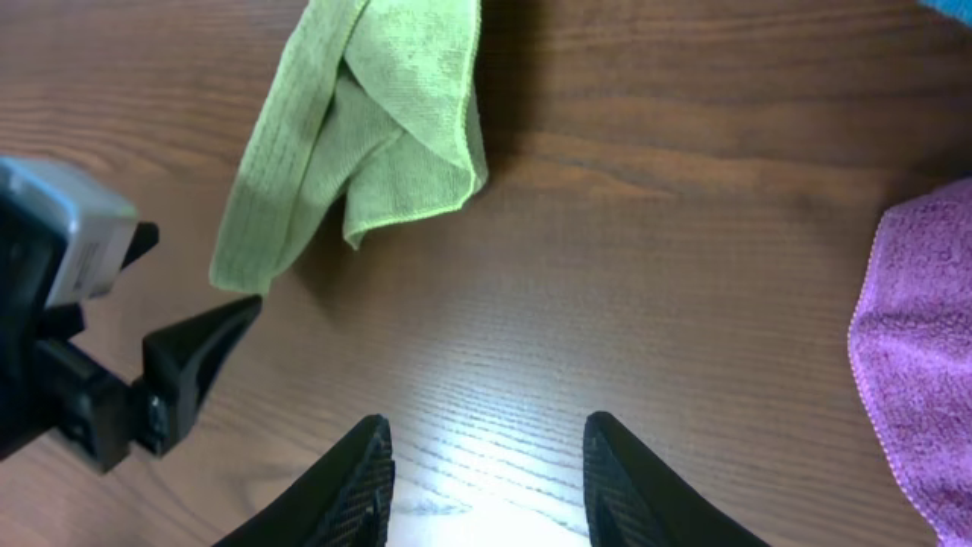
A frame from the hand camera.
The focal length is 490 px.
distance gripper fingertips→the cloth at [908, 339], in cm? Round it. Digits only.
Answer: 19
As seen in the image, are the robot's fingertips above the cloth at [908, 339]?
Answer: no
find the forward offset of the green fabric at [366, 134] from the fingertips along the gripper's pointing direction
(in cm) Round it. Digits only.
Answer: 22
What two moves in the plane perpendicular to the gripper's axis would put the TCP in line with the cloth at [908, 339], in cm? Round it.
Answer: 16 right / 3 down
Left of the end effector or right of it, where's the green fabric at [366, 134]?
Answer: left
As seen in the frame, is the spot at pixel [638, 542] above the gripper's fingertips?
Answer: no
